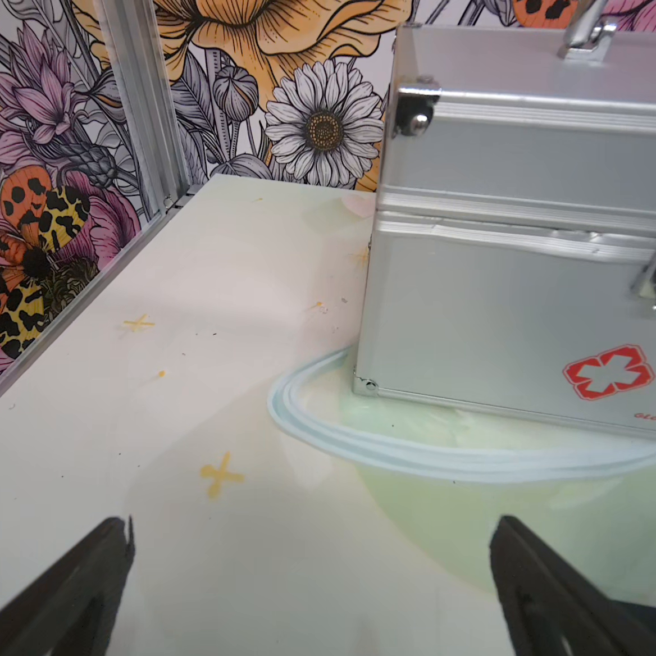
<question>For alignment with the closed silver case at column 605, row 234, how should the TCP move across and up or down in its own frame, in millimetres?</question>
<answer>112 mm right, 52 mm up</answer>
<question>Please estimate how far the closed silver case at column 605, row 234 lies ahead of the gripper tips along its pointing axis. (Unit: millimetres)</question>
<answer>83 mm</answer>
